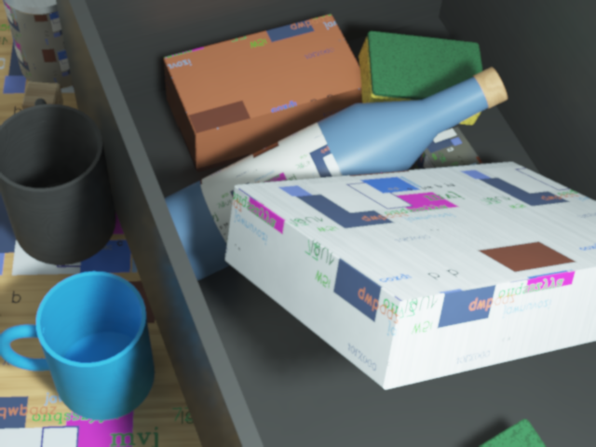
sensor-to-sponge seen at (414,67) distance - 95cm.
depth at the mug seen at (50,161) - 95cm.
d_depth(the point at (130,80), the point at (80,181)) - 17cm.
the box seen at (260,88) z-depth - 97cm.
